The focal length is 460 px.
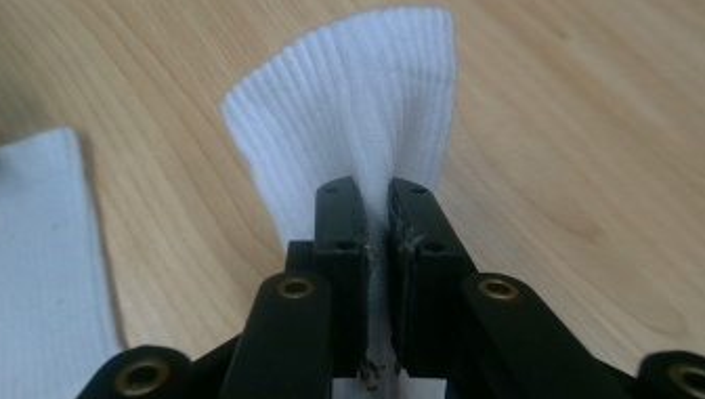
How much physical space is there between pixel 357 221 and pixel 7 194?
0.155 m

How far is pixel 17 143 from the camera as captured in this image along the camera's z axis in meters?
0.169

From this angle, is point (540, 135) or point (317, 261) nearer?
point (317, 261)

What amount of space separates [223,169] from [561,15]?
0.170 metres

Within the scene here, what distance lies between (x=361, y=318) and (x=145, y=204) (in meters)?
0.125

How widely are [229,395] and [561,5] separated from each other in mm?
232

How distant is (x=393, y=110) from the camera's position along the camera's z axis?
0.098 meters

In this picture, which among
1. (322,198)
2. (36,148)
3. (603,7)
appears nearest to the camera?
(322,198)

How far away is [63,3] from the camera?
20.4 centimetres

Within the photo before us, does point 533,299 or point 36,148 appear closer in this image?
point 533,299

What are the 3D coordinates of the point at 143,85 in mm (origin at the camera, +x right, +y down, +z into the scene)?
(-90, -49, 190)

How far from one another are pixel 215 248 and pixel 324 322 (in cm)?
11.3

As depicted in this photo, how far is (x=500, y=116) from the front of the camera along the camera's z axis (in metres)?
0.195

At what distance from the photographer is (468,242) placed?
0.174 metres

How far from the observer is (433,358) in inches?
3.09

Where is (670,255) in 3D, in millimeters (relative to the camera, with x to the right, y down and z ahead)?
(119, 21, 178)

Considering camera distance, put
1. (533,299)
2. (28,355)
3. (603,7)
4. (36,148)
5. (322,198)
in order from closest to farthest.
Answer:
1. (533,299)
2. (322,198)
3. (28,355)
4. (36,148)
5. (603,7)

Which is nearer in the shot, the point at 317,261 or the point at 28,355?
the point at 317,261

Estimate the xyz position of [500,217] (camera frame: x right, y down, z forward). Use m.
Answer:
(0.056, 0.007, 0.179)

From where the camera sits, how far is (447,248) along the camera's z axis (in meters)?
0.076

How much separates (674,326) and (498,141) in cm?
9.1

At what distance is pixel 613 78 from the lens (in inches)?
8.11

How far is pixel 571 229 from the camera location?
0.587 feet
